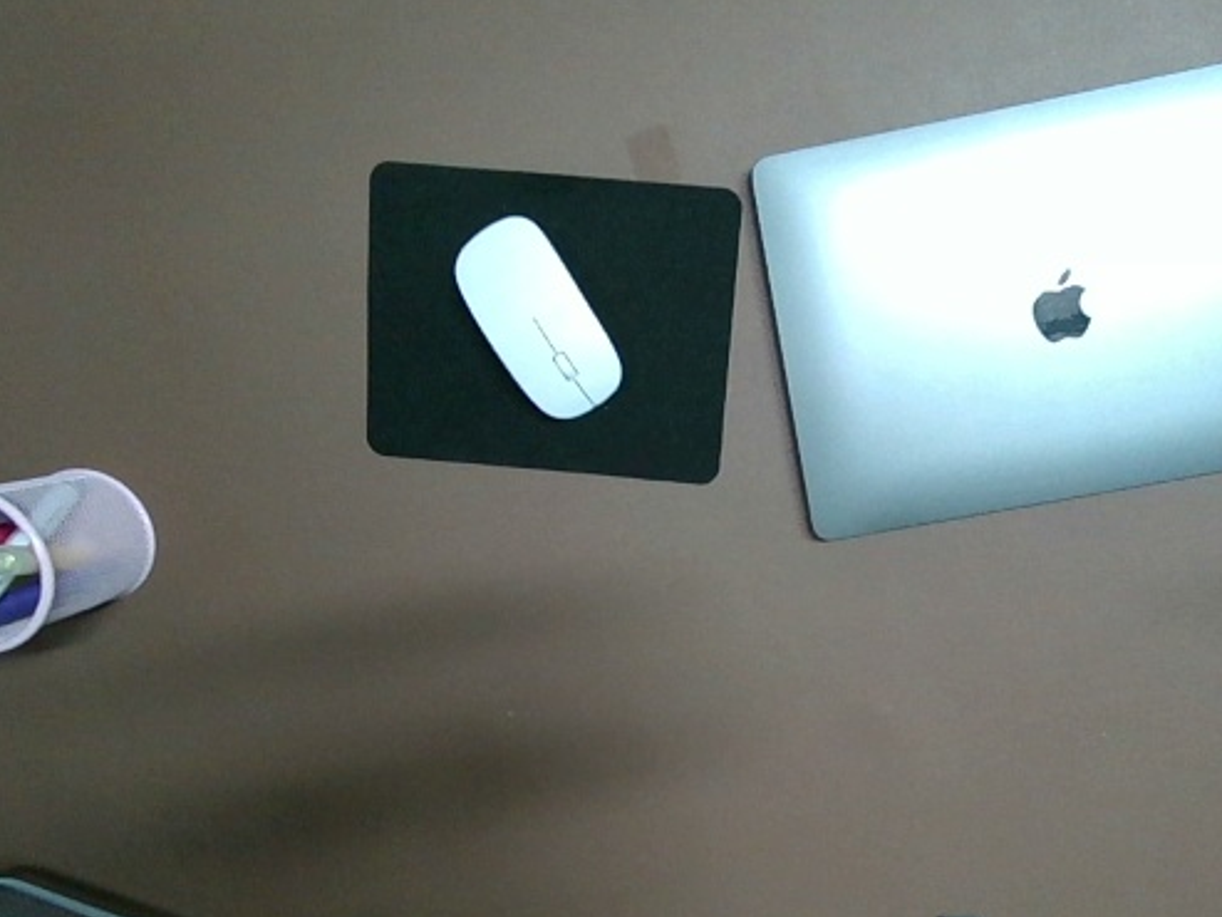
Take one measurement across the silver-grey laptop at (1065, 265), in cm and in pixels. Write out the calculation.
Physical size ≈ 20.8 cm
Opposite edges: (1037, 106), (1106, 489)
Size in the image = √((1106 − 1037)² + (489 − 106)²) = 389 px
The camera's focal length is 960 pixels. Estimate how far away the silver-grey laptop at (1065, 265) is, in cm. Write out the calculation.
Depth = focal length × physical size / size in the image = 960 × 20.8 / 389 = 51.3 cm
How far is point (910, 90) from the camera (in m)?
0.506
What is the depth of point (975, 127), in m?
0.504
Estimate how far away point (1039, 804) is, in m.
0.589
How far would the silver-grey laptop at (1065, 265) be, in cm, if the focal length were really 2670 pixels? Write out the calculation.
Depth = focal length × physical size / size in the image = 2670 × 20.8 / 389 = 142.8 cm
